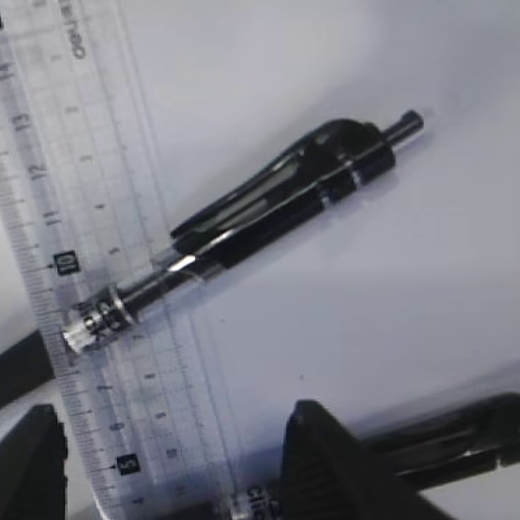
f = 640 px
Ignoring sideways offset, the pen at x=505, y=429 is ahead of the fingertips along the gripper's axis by 2.3 cm.
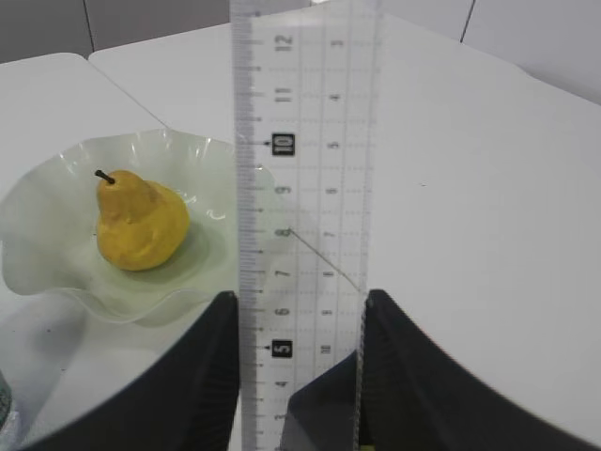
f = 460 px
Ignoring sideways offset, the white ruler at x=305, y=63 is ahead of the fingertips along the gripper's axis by 0.7 cm.
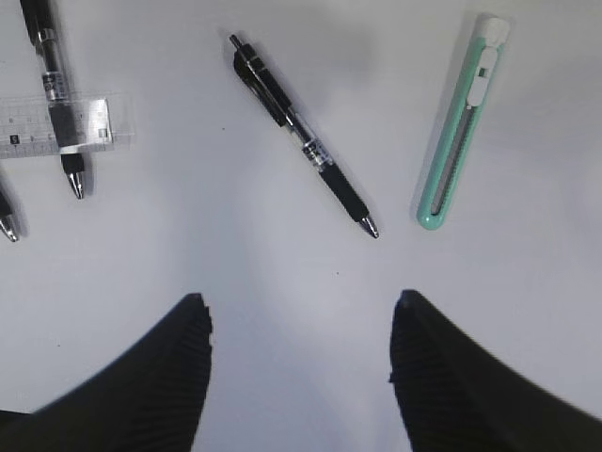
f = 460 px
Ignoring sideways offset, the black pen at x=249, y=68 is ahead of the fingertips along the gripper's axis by 17.5 cm.
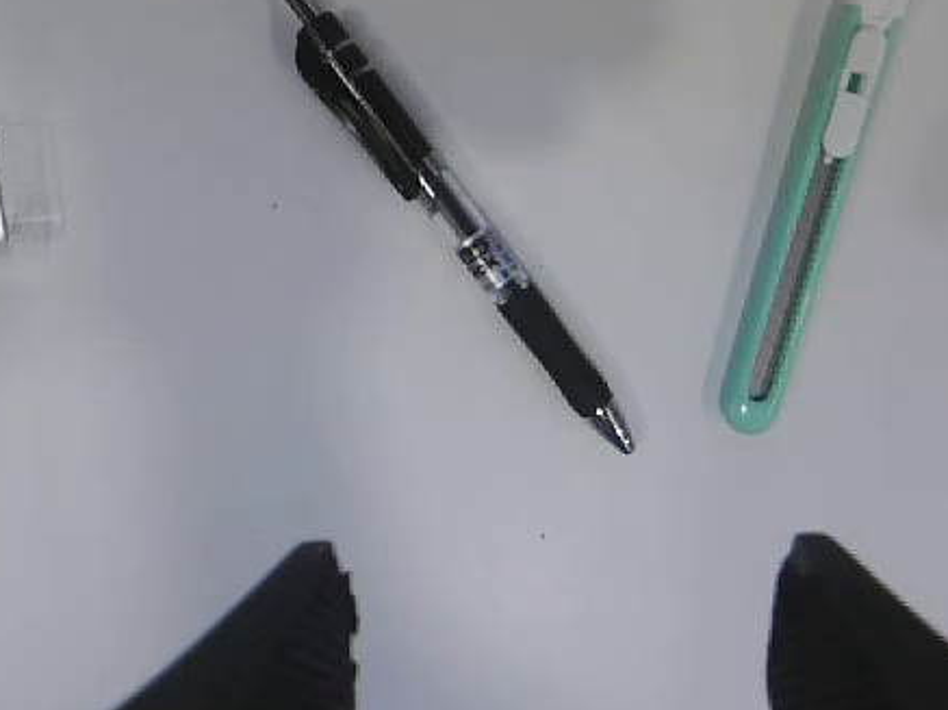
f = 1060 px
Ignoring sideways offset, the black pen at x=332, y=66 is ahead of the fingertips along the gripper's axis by 17.3 cm.
